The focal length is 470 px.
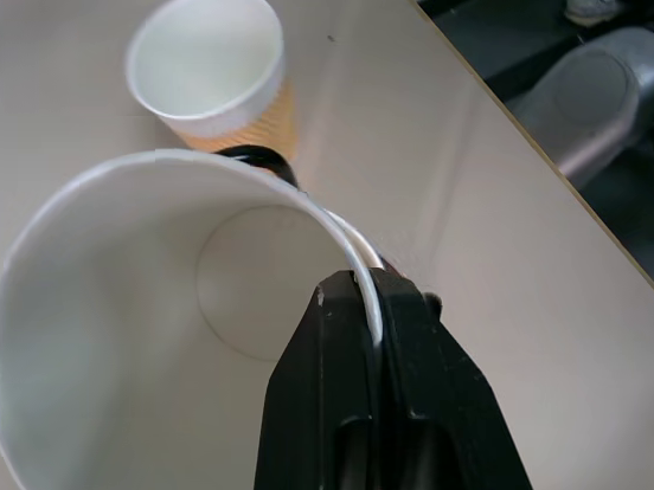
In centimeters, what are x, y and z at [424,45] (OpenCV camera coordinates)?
(5.9, -12.2, 28.6)

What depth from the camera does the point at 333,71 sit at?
289 millimetres

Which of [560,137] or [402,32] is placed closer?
[402,32]

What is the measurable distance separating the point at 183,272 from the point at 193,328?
0.020 metres

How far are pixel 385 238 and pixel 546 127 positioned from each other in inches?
10.34

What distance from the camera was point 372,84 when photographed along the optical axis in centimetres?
28.3

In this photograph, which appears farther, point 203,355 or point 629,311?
point 629,311

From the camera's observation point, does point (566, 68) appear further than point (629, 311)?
Yes

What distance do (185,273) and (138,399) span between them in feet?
0.145

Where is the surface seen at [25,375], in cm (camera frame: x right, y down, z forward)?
(-6.2, 2.7, 9.2)

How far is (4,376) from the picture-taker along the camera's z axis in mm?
89

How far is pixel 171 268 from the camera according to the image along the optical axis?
147 mm

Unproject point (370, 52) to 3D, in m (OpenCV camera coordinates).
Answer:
(0.027, -0.119, 0.290)

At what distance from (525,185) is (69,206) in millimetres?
227

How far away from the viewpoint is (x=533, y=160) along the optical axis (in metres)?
0.254

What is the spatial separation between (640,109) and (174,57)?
364 mm

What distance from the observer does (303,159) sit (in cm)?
27.4

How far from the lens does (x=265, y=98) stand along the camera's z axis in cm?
21.2

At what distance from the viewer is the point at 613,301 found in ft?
0.748

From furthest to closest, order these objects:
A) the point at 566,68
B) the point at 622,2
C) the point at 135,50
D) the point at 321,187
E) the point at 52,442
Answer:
the point at 622,2 > the point at 566,68 > the point at 321,187 > the point at 135,50 > the point at 52,442

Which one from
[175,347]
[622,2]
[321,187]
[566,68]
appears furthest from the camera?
[622,2]

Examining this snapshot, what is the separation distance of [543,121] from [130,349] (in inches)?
16.32

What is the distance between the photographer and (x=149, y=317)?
0.144m
